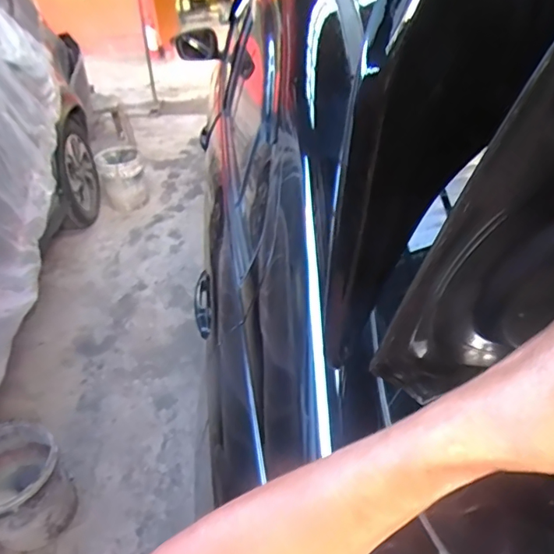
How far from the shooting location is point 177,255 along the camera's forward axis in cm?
254.1

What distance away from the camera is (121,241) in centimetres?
267.3

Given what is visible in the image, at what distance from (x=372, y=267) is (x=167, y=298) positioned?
2.036 meters

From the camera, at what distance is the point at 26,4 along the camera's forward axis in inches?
94.50

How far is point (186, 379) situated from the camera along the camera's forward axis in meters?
2.014

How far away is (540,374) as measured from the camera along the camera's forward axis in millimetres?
206

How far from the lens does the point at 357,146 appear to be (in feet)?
0.771

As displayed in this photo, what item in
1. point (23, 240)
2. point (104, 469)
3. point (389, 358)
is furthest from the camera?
point (23, 240)

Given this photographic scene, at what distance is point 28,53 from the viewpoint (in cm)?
225.2

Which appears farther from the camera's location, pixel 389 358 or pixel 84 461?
pixel 84 461

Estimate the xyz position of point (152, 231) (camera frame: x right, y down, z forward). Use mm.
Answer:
(-696, -249, 2733)

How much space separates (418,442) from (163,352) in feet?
6.284

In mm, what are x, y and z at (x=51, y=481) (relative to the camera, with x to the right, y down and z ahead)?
(-633, 575, 1306)

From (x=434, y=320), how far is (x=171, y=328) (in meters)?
1.959

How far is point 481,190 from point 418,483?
0.469 ft

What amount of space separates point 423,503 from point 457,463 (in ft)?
0.129

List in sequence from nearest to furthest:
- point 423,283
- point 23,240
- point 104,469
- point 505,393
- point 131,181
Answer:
point 505,393
point 423,283
point 104,469
point 23,240
point 131,181

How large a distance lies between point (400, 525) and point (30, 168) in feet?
6.675

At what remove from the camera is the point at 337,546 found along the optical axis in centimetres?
25.6

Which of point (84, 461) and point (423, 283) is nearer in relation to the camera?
point (423, 283)

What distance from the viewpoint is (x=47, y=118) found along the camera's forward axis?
87.50 inches

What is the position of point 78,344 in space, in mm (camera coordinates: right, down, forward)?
(-871, 300, 2092)

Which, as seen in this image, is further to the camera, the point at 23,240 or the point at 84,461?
the point at 23,240
